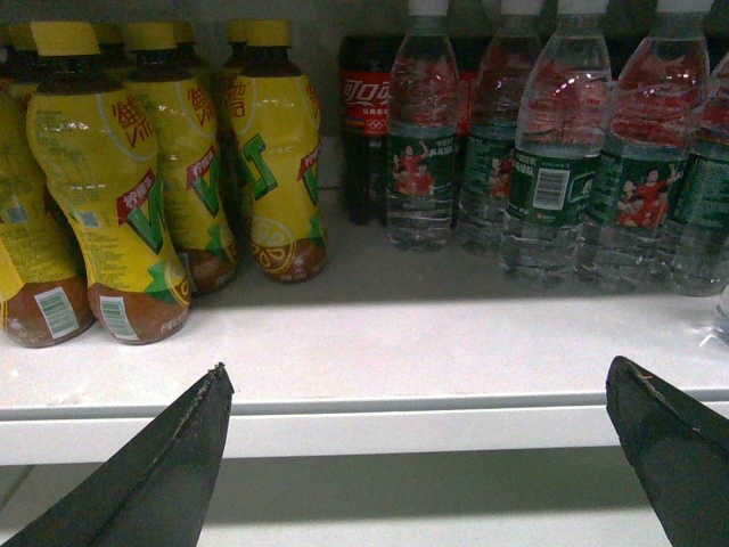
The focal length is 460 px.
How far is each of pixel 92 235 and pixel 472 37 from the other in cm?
34.6

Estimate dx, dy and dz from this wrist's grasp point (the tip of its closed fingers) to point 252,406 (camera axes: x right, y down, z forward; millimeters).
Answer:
(-86, 53, 185)

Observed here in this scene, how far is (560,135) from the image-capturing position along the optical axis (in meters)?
0.34

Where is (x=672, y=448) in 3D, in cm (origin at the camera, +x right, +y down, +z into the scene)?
(5.2, 2.9, 8.1)

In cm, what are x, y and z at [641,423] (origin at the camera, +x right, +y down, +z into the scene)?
(5.1, 2.7, 8.8)

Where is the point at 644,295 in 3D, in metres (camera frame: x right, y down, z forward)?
(0.229, 0.009, 0.394)

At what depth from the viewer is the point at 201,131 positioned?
314 mm

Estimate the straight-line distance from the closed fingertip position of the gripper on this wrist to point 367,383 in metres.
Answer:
0.21

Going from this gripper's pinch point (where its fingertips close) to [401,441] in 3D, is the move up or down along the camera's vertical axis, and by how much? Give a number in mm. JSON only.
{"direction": "down", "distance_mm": 77}

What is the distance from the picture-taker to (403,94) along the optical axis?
0.40m

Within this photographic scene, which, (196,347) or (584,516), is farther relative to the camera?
(584,516)

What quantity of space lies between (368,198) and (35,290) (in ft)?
1.00

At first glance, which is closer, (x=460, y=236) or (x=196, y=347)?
(x=196, y=347)

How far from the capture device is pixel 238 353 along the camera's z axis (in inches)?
12.89

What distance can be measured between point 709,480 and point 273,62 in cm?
35.0

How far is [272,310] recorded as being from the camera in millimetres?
374

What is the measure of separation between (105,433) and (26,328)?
0.10 m

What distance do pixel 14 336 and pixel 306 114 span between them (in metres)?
0.25

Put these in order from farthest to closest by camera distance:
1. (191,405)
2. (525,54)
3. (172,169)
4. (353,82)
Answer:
(353,82)
(525,54)
(172,169)
(191,405)

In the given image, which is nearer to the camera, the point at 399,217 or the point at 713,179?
the point at 713,179

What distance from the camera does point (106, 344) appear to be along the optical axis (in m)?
0.33

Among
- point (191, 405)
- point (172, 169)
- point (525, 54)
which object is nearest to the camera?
point (191, 405)

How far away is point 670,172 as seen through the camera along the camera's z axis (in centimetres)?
34.0

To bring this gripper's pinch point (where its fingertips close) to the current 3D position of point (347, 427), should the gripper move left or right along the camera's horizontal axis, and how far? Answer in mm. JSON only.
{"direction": "left", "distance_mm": 27}

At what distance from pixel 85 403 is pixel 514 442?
270 mm

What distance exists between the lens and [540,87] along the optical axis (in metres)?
0.34

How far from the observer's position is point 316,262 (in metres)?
0.41
